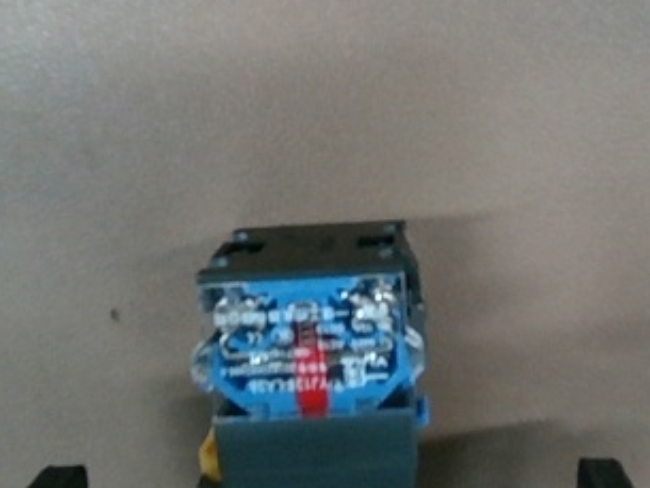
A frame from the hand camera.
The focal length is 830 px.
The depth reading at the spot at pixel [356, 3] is 13.9cm.
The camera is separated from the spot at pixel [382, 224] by 15.0cm.
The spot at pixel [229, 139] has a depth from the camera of 15.0cm.
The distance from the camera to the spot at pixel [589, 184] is 14.6cm.
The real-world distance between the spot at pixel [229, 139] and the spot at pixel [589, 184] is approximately 6.5cm.
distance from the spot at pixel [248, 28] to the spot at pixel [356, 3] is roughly 2.0cm
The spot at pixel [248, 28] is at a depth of 14.3cm.
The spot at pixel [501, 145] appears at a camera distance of 14.5cm.
